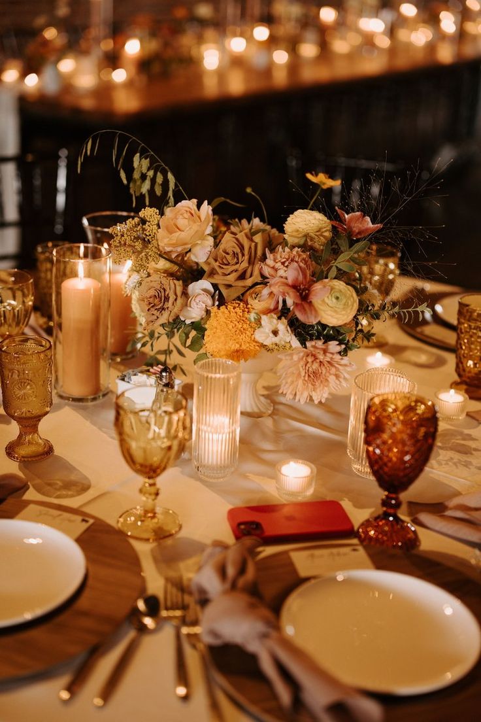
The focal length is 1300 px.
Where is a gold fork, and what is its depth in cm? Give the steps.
Pixel: (176, 620)
Endpoints: (172, 576), (182, 699)
Size in the image = sqrt((182 - 172)^2 + (699 - 576)^2) = 123 px
Physical size: about 12.6 cm
Distance from the camera = focal length * physical size / size in the image = 1300 * 12.6 / 123 = 133.2 cm
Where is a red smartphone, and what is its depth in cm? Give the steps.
Pixel: (291, 521)
Endpoints: (229, 521), (351, 521)
Size in the image = 351 - 229 = 122 px
Physical size: about 13.9 cm
Distance from the camera = focal length * physical size / size in the image = 1300 * 13.9 / 122 = 148.1 cm
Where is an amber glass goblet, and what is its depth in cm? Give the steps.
Pixel: (396, 462)
Endpoints: (385, 547), (404, 394)
Size in the image = sqrt((404 - 385)^2 + (547 - 394)^2) = 154 px
Physical size: about 17.0 cm
Distance from the camera = focal length * physical size / size in the image = 1300 * 17.0 / 154 = 143.5 cm
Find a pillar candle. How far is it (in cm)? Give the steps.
Pixel: (80, 337)
Endpoints: (80, 275), (82, 395)
Size in the image = sqrt((82 - 80)^2 + (395 - 275)^2) = 120 px
Physical size: about 16.3 cm
Distance from the camera = focal length * physical size / size in the image = 1300 * 16.3 / 120 = 176.6 cm
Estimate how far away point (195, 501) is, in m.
1.540
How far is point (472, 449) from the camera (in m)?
1.714
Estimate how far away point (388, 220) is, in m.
1.635
